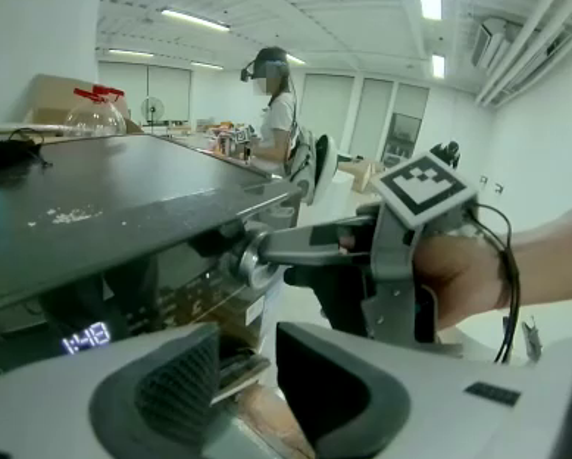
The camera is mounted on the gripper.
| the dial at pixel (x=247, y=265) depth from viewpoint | 9 in |
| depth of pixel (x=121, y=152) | 13 in |
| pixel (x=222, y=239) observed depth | 7 in |
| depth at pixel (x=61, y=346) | 3 in |
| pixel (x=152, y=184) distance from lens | 9 in |
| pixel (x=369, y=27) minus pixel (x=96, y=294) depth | 95 in |
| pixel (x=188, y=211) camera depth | 7 in |
